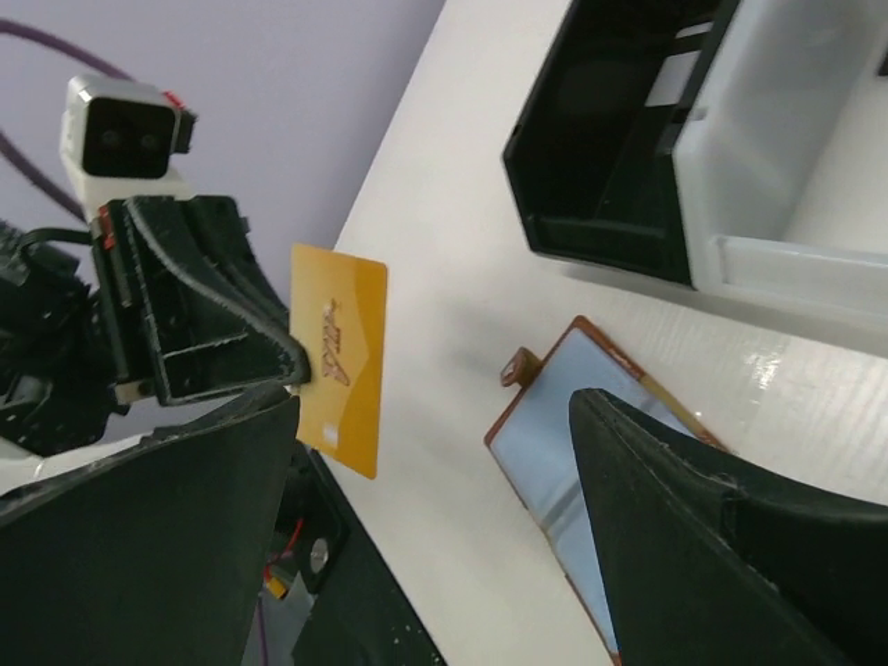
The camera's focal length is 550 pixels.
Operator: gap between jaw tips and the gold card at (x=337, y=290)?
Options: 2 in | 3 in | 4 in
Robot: 3 in
